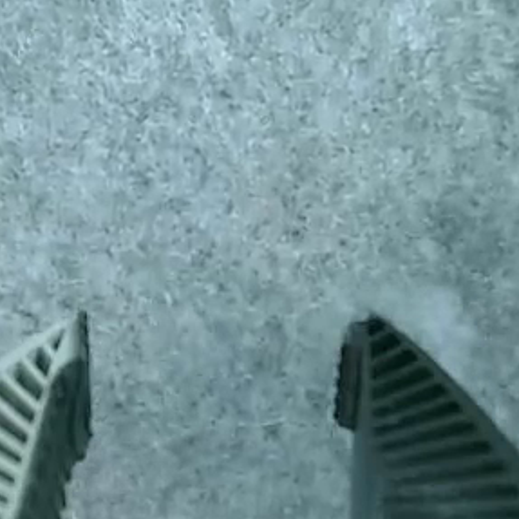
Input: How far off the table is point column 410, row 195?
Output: around 0 mm
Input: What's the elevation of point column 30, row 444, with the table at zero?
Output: around 80 mm
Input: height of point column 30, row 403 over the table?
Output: around 72 mm
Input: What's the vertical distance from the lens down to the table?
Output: around 177 mm
